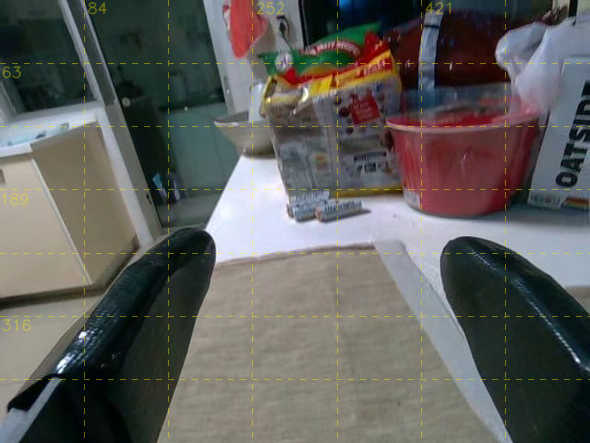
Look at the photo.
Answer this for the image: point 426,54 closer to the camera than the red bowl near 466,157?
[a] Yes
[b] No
b
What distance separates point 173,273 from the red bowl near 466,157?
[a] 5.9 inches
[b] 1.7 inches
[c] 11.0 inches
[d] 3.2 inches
c
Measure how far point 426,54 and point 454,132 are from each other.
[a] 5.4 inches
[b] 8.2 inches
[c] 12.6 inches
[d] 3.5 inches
a
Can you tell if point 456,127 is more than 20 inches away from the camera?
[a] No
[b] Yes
a
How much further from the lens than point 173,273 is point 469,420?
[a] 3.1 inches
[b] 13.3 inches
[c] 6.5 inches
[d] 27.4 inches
a
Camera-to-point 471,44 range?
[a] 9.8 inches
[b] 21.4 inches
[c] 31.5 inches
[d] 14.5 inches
d
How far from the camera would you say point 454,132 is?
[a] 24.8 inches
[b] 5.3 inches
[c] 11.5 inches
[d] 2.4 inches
c
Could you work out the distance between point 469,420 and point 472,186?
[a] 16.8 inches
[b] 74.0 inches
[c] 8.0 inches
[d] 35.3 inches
c
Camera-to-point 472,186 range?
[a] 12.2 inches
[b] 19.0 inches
a
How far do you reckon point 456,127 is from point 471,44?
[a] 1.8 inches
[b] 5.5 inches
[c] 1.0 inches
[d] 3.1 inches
b
